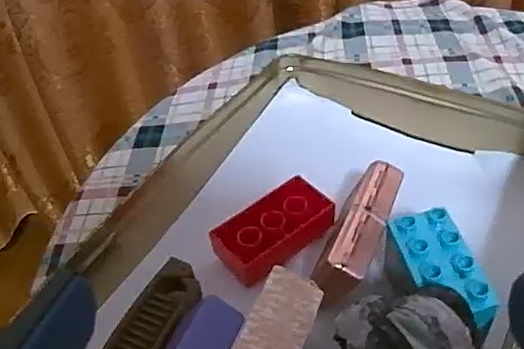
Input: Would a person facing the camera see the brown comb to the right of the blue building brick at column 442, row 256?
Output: Yes
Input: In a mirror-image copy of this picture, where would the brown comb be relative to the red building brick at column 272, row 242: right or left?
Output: Right
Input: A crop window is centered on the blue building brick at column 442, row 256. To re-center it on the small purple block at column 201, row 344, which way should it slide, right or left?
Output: Left
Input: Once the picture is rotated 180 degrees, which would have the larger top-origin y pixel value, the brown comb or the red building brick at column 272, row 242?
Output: The red building brick
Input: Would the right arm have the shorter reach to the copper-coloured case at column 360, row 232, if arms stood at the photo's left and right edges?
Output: Yes
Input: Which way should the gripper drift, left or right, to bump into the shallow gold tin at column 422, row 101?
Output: Right
